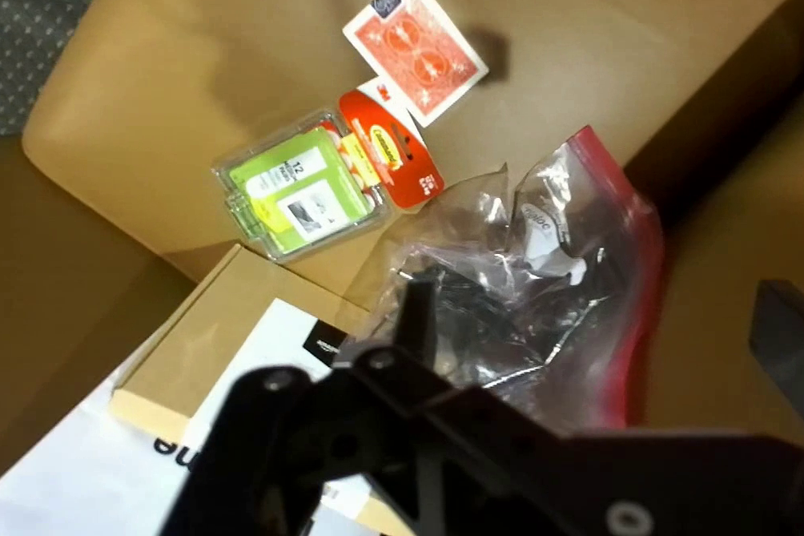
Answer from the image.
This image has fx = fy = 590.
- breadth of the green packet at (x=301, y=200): 114 mm.
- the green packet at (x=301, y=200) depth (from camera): 485 mm.
